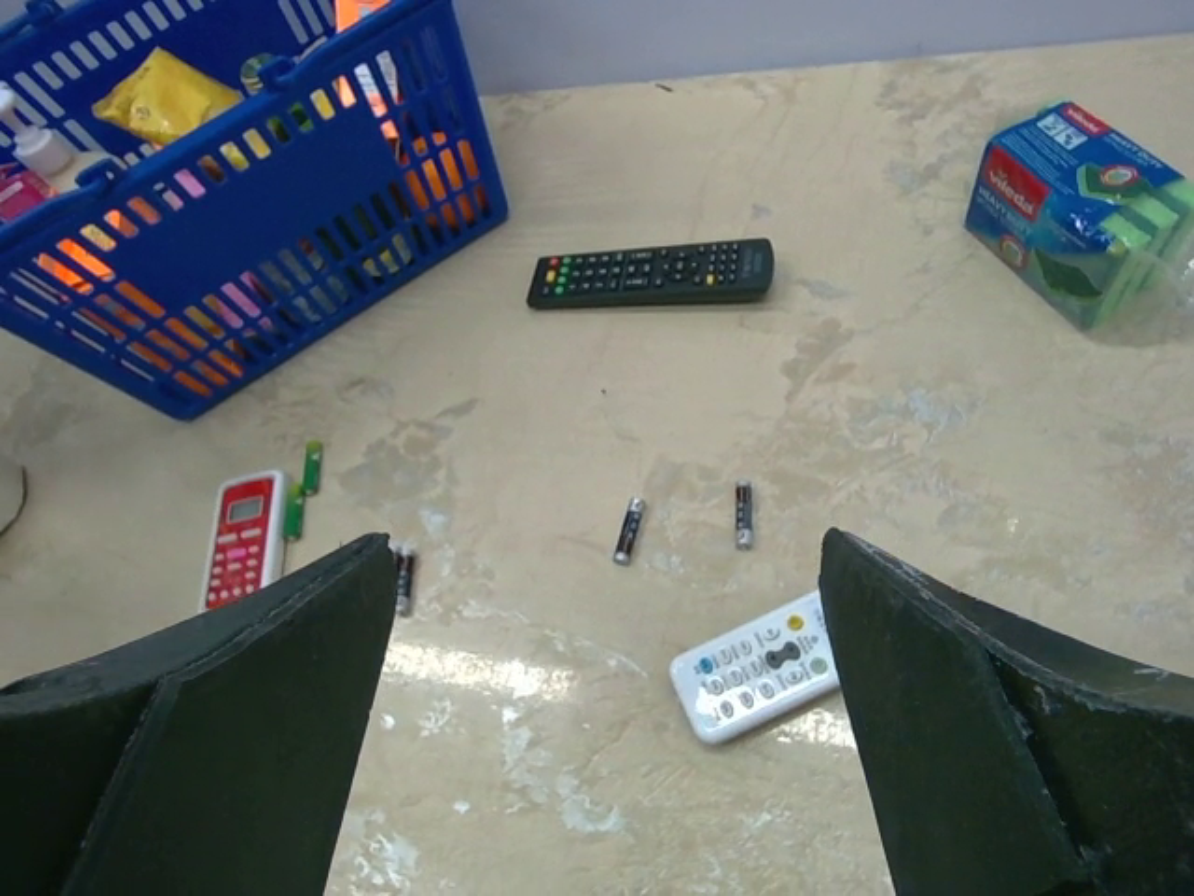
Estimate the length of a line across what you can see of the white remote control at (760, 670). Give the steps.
Real size ≈ 4.8 cm
Opposite edges: (740, 628), (781, 714)
Apparent size = √((781 − 740)² + (714 − 628)²) = 95 px
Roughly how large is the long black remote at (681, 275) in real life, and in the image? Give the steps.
Real size ≈ 18.2 cm
Opposite edges: (531, 288), (773, 268)
Apparent size = √((773 − 531)² + (288 − 268)²) = 243 px
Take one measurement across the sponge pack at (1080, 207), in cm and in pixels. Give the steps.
Real size ≈ 12.9 cm
Opposite edges: (998, 135), (1159, 277)
Apparent size = √((1159 − 998)² + (277 − 135)²) = 215 px
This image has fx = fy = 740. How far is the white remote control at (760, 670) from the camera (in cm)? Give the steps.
Distance = focal length × real size / apparent size = 740 × 4.8 / 95 = 37.4 cm
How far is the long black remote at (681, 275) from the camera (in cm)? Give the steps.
Distance = focal length × real size / apparent size = 740 × 18.2 / 243 = 55.4 cm
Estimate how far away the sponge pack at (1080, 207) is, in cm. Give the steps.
Distance = focal length × real size / apparent size = 740 × 12.9 / 215 = 44.4 cm
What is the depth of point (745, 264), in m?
0.517
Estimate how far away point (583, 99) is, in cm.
69.5
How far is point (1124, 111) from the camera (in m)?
0.541
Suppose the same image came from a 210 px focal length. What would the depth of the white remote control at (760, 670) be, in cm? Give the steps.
Distance = focal length × real size / apparent size = 210 × 4.8 / 95 = 10.6 cm
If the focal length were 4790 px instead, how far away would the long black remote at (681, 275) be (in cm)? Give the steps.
Distance = focal length × real size / apparent size = 4790 × 18.2 / 243 = 358.8 cm
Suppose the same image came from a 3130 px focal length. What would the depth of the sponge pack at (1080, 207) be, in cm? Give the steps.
Distance = focal length × real size / apparent size = 3130 × 12.9 / 215 = 187.8 cm
